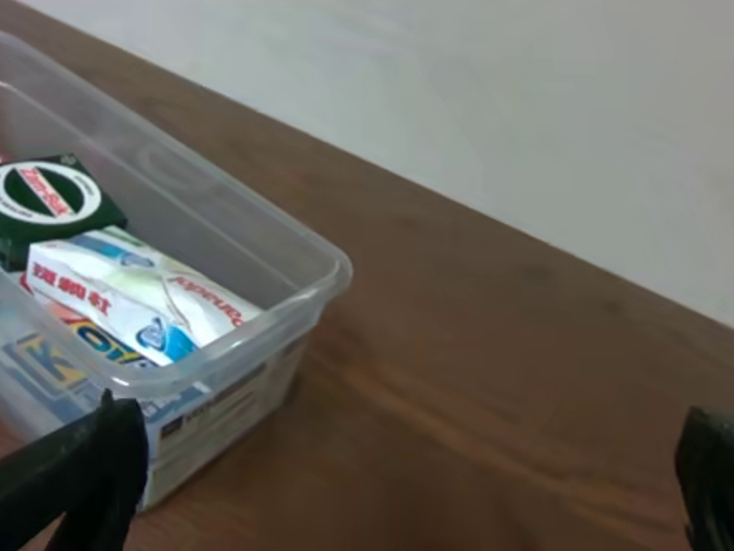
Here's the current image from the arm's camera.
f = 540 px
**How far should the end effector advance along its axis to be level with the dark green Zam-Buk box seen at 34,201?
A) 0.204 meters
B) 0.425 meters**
A) 0.204 meters

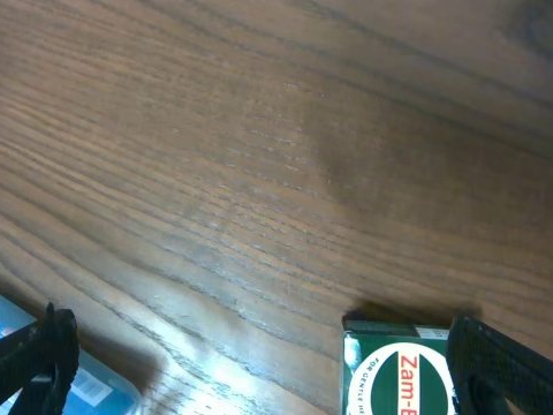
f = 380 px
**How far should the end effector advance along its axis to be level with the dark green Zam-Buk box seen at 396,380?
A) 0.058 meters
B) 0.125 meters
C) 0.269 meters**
A) 0.058 meters

